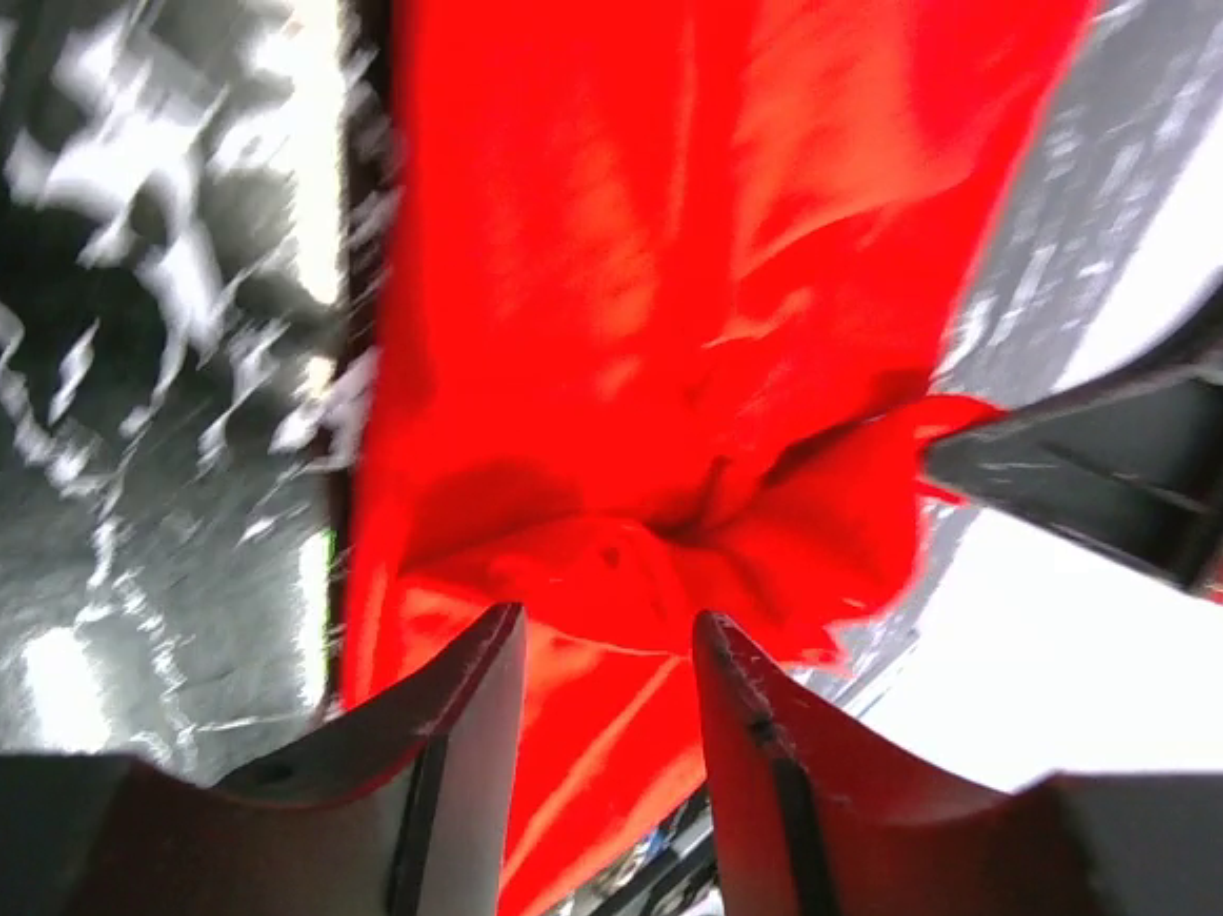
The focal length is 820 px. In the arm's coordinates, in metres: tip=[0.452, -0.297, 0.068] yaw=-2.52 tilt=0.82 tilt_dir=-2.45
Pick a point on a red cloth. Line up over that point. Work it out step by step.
Red cloth: at (693, 222)
Spot straight below the gripper: (452, 494)
Offset right in the image ≈ 0.067 m
Offset up in the image ≈ 0.037 m
Image right, in the arm's axes = (cos(yaw), sin(yaw)) = (cos(-2.52), sin(-2.52)) = (-0.813, -0.582)
Image up, in the arm's axes = (-sin(yaw), cos(yaw)) = (0.582, -0.813)
Move = offset right * image right + offset up * image up = 0.067 * (-0.813, -0.582) + 0.037 * (0.582, -0.813) = (-0.033, -0.069) m
Goal = tip + move = (0.452, -0.297) + (-0.033, -0.069) = (0.419, -0.366) m
Length of the move = sqrt((-0.033)^2 + (-0.069)^2) = 0.076 m
Already lined up (within 0.02 m)? 0.076 >= 0.02, so no
